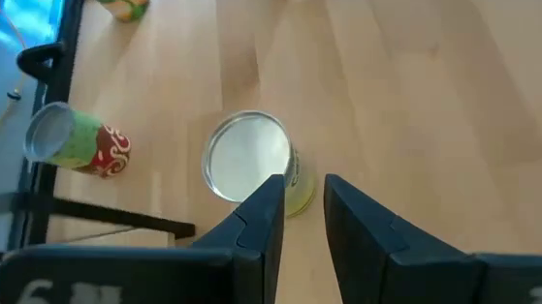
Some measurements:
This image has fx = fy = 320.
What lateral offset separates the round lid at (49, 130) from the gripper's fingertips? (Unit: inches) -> Just about 9.5in to the left.
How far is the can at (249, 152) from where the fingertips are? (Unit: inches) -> I'd put it at 4.7in.
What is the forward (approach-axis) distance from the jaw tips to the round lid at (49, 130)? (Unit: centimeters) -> 20.6cm along the approach axis.
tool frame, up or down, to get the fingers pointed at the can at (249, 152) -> Shift down.
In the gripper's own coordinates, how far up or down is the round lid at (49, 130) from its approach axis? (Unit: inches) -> Move the gripper 2.1in down.
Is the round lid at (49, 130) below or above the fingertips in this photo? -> In the photo, the round lid at (49, 130) is above the fingertips.
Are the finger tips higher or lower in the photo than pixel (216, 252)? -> In the photo, the finger tips appear higher than pixel (216, 252).
